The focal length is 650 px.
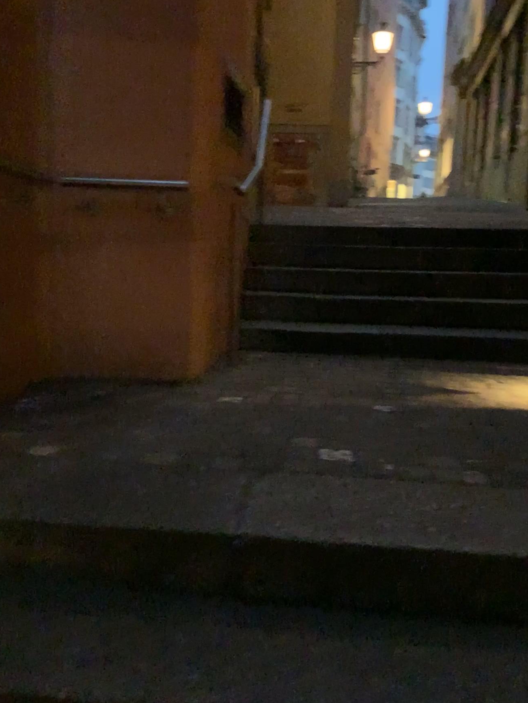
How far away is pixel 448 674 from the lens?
1235mm

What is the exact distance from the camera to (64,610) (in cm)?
139

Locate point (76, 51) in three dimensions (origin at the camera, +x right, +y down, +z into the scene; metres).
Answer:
(-0.75, -1.21, 2.62)

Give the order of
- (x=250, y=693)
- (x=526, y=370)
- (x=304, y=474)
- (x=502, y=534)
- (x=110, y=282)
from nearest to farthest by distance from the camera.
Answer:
(x=250, y=693) < (x=502, y=534) < (x=304, y=474) < (x=110, y=282) < (x=526, y=370)

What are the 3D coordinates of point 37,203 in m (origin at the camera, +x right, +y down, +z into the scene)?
(-0.93, -0.61, 2.69)

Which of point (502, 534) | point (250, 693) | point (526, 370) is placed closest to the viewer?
point (250, 693)

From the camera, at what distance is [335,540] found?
1.43m

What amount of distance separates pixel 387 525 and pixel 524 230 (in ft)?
13.0

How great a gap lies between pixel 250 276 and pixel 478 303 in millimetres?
1440

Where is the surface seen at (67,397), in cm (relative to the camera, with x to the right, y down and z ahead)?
(-76, 18, 252)

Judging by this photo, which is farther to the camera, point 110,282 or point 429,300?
point 429,300

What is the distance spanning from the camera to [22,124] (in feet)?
8.58

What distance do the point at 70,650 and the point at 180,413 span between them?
114 cm

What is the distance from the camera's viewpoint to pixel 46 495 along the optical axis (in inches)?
63.2

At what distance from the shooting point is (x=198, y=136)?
2.79 m

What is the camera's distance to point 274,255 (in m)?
4.58

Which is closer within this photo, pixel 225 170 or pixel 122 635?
pixel 122 635

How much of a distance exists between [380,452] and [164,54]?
181cm

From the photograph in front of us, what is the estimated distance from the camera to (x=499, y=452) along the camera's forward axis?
201cm

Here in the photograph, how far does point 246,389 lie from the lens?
2.73 metres

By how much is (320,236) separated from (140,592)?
12.5 ft

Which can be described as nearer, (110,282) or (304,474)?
(304,474)

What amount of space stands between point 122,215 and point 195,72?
689 millimetres
